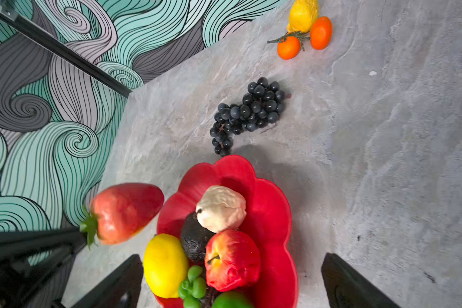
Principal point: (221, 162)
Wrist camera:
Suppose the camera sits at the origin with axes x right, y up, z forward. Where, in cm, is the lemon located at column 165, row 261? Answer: (-9.3, -13.7, 26.7)
